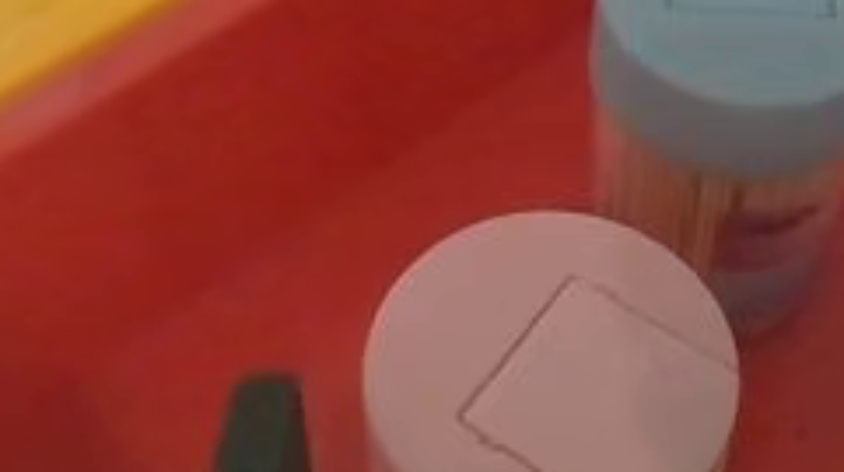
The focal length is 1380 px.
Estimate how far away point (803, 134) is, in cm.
21.5
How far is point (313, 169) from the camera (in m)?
0.274
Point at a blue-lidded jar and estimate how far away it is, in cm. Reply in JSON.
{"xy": [747, 89], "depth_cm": 21.0}
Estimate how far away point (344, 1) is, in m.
0.256
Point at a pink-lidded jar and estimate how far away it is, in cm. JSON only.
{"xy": [548, 438], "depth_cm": 17.3}
